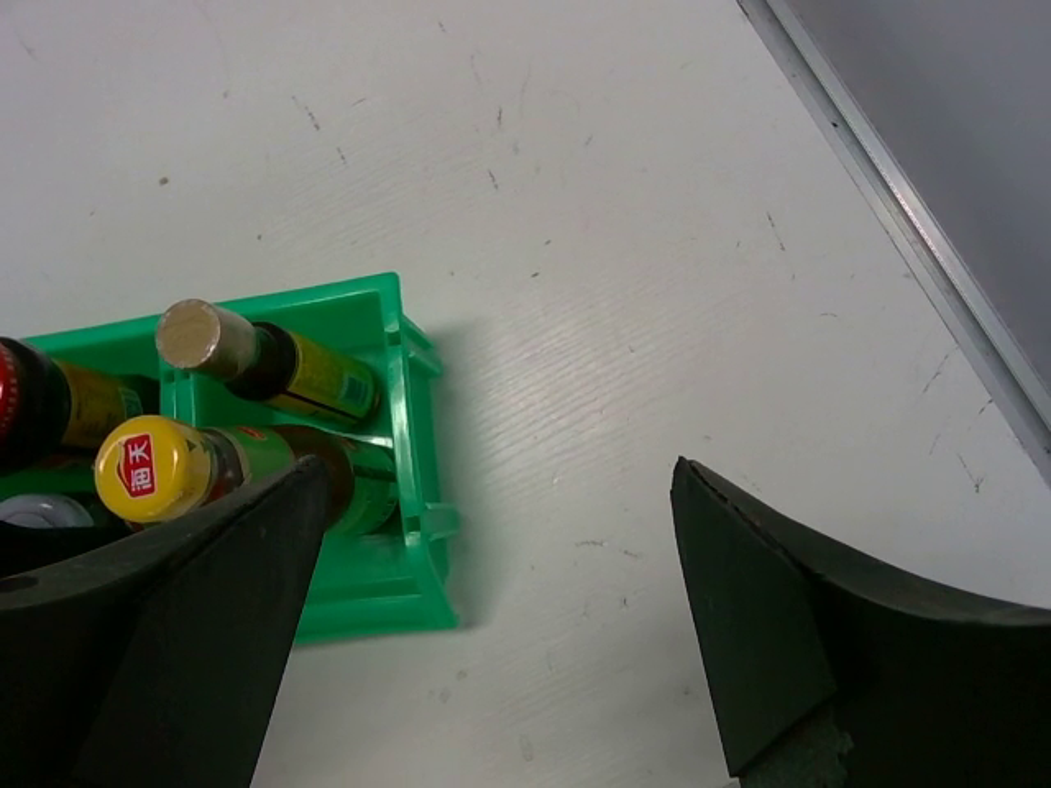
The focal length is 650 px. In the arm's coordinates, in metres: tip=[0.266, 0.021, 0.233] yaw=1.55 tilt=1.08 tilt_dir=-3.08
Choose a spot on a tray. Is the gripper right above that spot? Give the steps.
Tray: at (411, 445)
Where the gripper would land: (577, 504)
Gap right in the image ≈ -0.071 m
Gap up in the image ≈ 0.025 m
Image right, in the arm's axes = (cos(yaw), sin(yaw)) = (cos(1.55), sin(1.55)) = (0.021, 1.000)
Image up, in the arm's axes = (-sin(yaw), cos(yaw)) = (-1.000, 0.021)
Move = gap right · image right + gap up · image up = -0.071 · (0.021, 1.000) + 0.025 · (-1.000, 0.021) = (-0.026, -0.070) m
New position = tip + move = (0.266, 0.021) + (-0.026, -0.070) = (0.240, -0.049) m
Distance to move = √((-0.026)² + (-0.070)²) = 0.075 m
Lined up (within 0.02 m)? 0.075 ≥ 0.02, so no
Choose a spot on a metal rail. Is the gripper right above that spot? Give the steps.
Metal rail: at (897, 171)
Where the gripper would land: (577, 504)
Gap right in the image ≈ 0.195 m
Gap up in the image ≈ 0.199 m
Image right, in the arm's axes = (cos(yaw), sin(yaw)) = (cos(1.55), sin(1.55)) = (0.021, 1.000)
Image up, in the arm's axes = (-sin(yaw), cos(yaw)) = (-1.000, 0.021)
Move = gap right · image right + gap up · image up = 0.195 · (0.021, 1.000) + 0.199 · (-1.000, 0.021) = (-0.195, 0.199) m
New position = tip + move = (0.266, 0.021) + (-0.195, 0.199) = (0.071, 0.220) m
Distance to move = √((-0.195)² + 0.199²) = 0.279 m
Lined up (within 0.02 m)? 0.279 ≥ 0.02, so no
